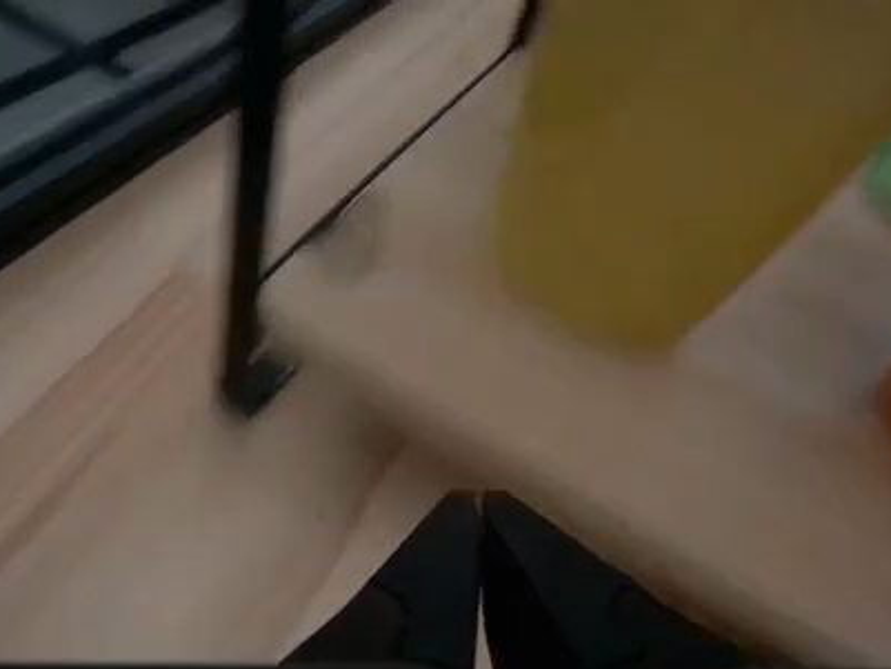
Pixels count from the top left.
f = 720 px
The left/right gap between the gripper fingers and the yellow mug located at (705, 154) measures 4.9cm right.
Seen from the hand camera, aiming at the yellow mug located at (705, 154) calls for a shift up.
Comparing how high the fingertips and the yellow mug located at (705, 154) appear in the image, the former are lower.
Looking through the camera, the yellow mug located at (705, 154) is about 15.0cm away.
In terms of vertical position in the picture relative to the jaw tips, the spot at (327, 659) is further down.
